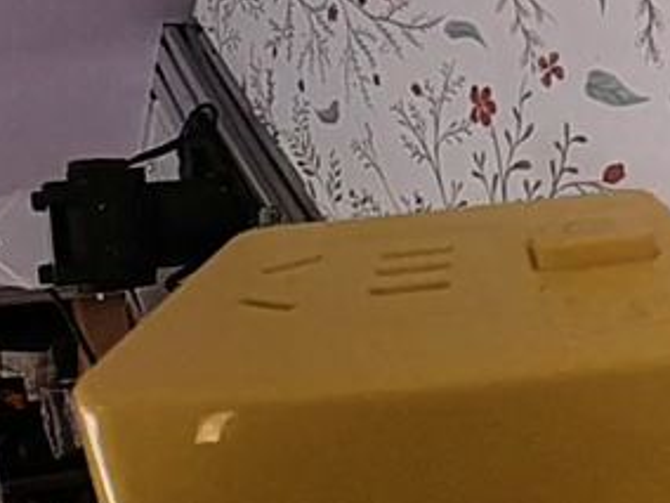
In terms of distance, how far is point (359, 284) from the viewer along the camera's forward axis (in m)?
0.081

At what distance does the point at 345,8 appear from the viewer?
0.450 metres

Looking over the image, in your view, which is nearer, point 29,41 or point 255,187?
point 255,187

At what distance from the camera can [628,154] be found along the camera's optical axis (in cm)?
29.1

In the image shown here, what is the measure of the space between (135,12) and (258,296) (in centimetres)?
66.7

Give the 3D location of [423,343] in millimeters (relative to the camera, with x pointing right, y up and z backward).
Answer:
(7, -7, -62)

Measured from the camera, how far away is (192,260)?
0.570 meters

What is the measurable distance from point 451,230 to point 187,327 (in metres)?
0.036

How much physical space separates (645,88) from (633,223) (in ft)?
0.733

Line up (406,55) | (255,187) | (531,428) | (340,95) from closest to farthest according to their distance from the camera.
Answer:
(531,428), (406,55), (340,95), (255,187)

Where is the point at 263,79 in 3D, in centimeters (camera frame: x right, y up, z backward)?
(-5.1, 11.8, -54.9)

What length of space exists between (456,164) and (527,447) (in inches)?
13.08

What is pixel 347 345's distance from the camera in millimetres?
65

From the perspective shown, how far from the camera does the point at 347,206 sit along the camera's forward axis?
1.544 feet

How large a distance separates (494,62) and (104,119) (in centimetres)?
51.1

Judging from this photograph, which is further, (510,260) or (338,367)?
(510,260)

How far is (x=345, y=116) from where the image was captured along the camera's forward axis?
18.20 inches

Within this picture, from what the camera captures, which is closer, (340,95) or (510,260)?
(510,260)

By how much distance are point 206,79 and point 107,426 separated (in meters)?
0.600

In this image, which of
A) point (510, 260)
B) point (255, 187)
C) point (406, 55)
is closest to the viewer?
point (510, 260)

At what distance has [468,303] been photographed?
0.071 m

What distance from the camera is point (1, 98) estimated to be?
0.694 metres

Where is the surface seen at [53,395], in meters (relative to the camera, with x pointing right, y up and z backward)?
(-0.362, -0.188, -0.986)
